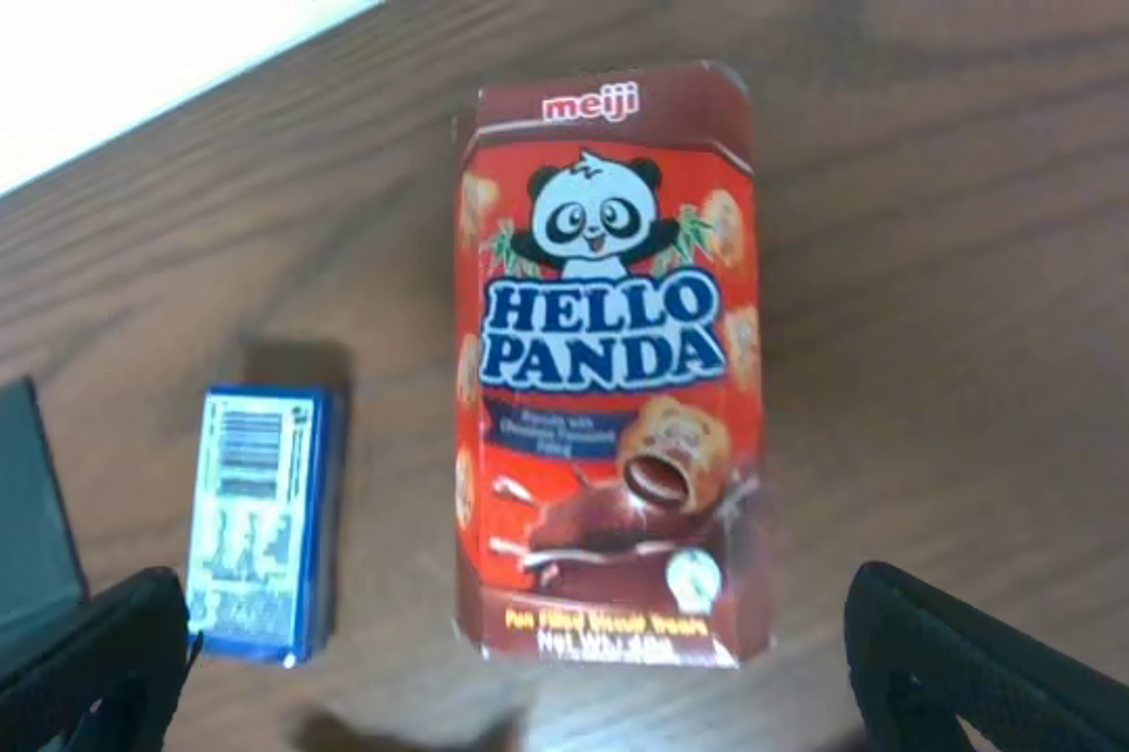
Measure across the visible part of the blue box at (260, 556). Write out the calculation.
Real span: about 7.7 cm
Opposite edges: (253, 660), (273, 385)
Apparent span = sqrt((273 - 253)^2 + (660 - 385)^2) = 276 px
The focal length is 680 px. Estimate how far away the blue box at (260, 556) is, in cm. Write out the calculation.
Distance = focal length * real span / apparent span = 680 * 7.7 / 276 = 19.0 cm
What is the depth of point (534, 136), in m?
0.172
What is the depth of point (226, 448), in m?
0.196
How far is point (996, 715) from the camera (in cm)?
6.4
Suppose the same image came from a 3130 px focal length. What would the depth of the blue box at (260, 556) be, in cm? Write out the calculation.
Distance = focal length * real span / apparent span = 3130 * 7.7 / 276 = 87.3 cm
